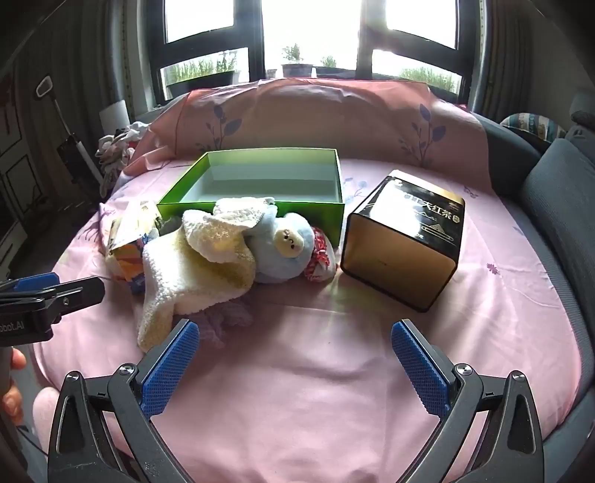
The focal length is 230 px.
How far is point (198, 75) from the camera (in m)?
0.976
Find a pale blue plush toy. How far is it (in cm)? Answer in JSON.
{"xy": [282, 243], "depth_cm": 20.6}
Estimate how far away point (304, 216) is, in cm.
28.3
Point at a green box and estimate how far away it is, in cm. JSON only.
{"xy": [302, 178], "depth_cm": 45.0}
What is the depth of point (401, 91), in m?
0.471
